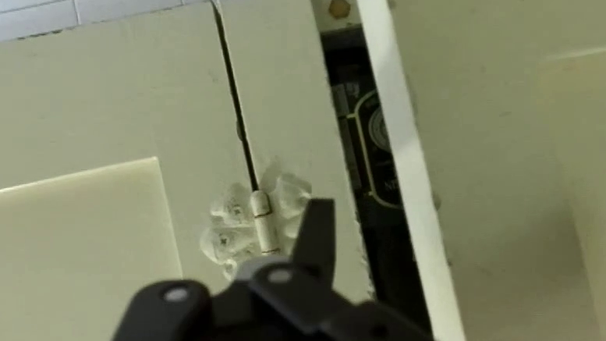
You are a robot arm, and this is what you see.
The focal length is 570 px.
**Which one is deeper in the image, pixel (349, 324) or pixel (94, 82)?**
pixel (94, 82)

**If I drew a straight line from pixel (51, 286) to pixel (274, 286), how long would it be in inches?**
8.9in

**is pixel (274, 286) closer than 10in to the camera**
yep

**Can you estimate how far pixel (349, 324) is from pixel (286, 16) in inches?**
8.6in

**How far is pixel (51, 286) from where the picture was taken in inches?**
11.9in

